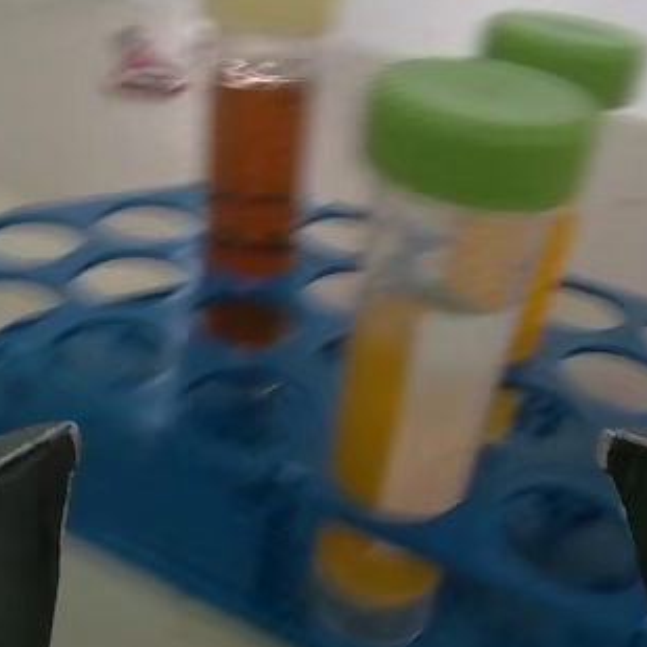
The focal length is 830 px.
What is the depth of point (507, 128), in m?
0.112
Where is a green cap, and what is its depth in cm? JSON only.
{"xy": [482, 135], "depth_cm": 11.3}
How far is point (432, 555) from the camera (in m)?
0.152
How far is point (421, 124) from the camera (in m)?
0.116
